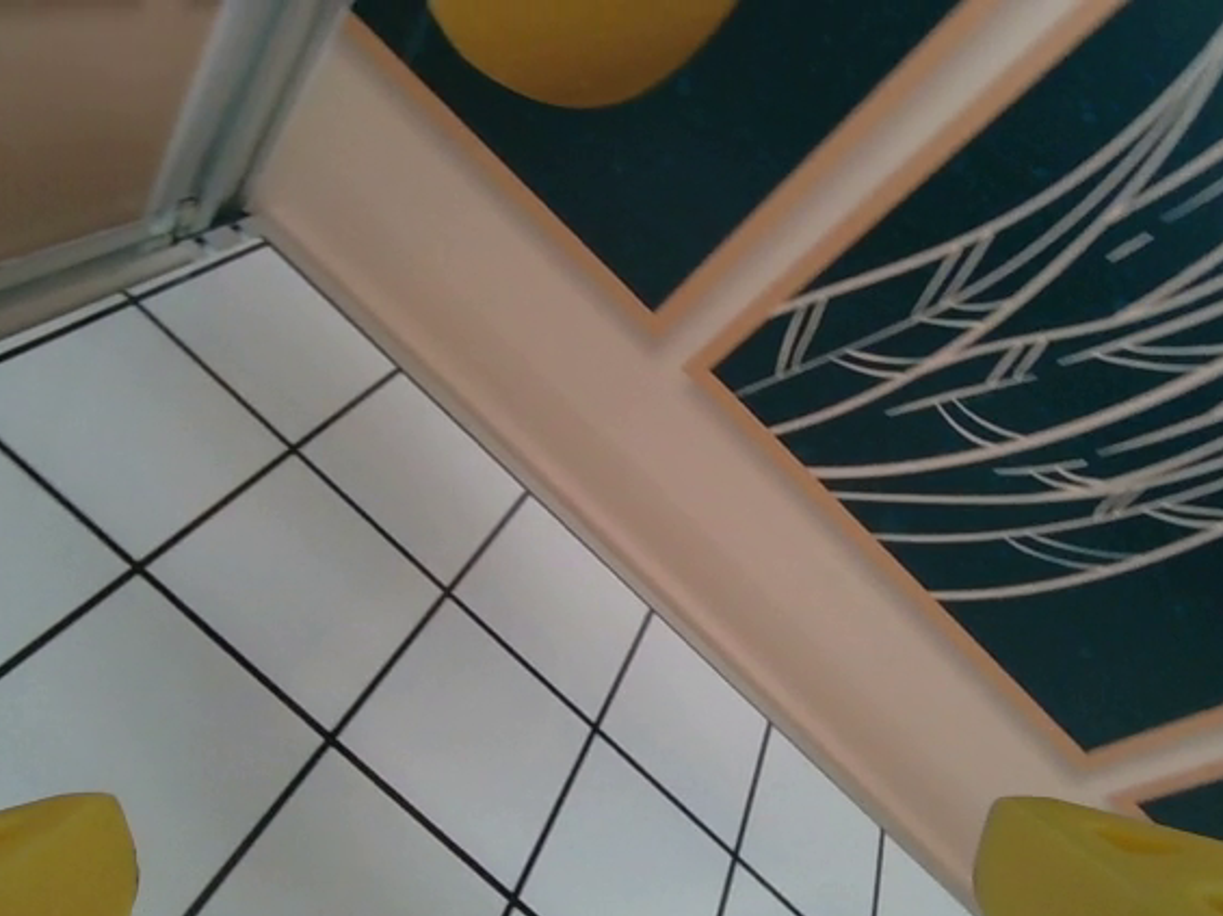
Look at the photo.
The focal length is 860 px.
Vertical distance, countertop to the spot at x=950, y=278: 226 millimetres.
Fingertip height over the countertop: 231 millimetres.
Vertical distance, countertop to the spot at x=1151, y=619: 187 millimetres.
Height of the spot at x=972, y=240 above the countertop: 243 millimetres.
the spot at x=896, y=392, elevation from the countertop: 174 millimetres.
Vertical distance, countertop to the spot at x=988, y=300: 231 millimetres.
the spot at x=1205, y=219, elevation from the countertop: 307 millimetres.
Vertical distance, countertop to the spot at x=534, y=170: 121 millimetres.
